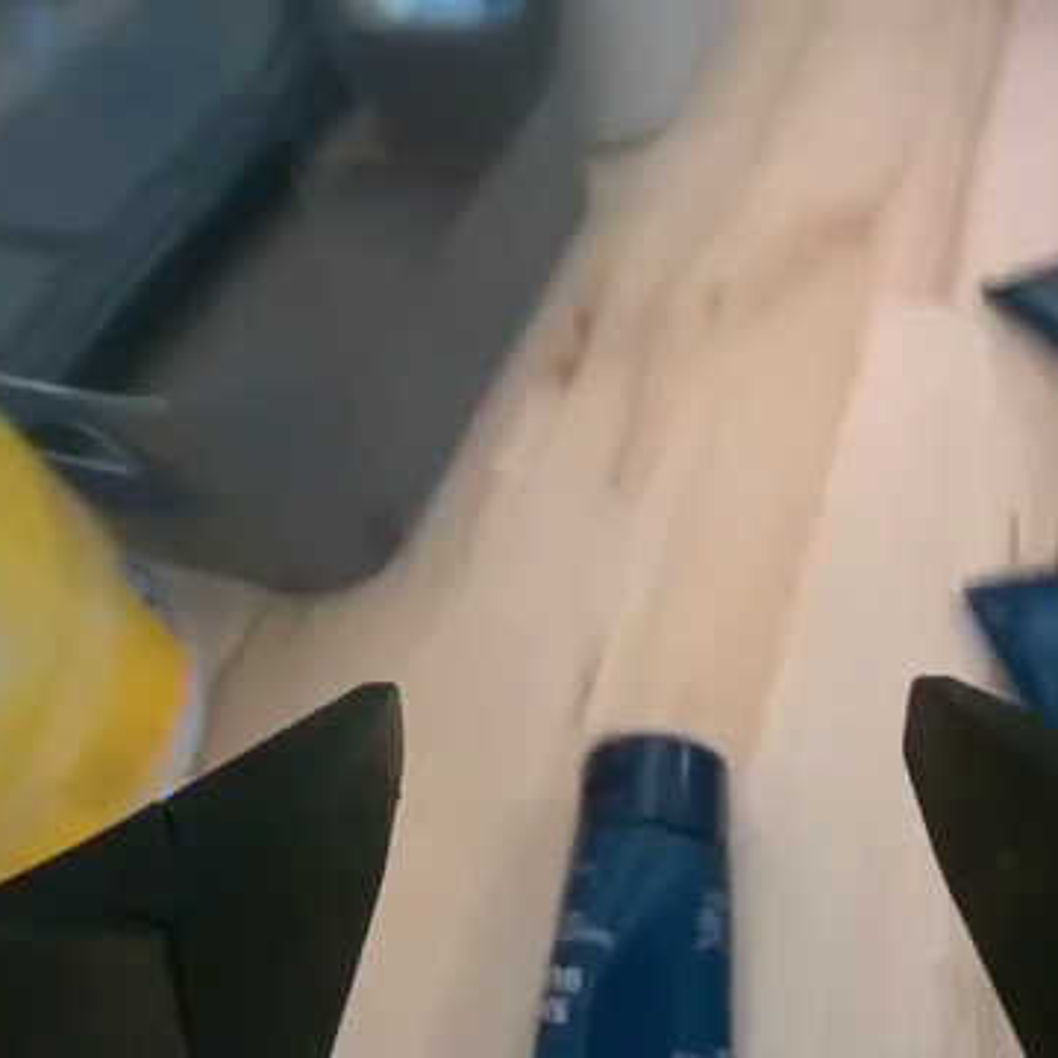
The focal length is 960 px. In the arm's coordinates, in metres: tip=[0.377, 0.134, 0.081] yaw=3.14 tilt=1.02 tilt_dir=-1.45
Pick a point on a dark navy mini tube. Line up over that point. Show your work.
Dark navy mini tube: at (633, 880)
Where the gripper would land: (717, 893)
Offset right in the image ≈ -0.014 m
Offset up in the image ≈ 0.001 m
Image right, in the arm's axes = (cos(yaw), sin(yaw)) = (cos(3.14), sin(3.14)) = (-1.000, 0.002)
Image up, in the arm's axes = (-sin(yaw), cos(yaw)) = (-0.002, -1.000)
Move = offset right × image right + offset up × image up = -0.014 × (-1.000, 0.002) + 0.001 × (-0.002, -1.000) = (0.014, -0.001) m
Target = tip + move = (0.377, 0.134) + (0.014, -0.001) = (0.391, 0.133) m
Length of the move = √(0.014² + (-0.001)²) = 0.014 m
Lined up before moving (within 0.02 m)? 0.014 < 0.02, so yes
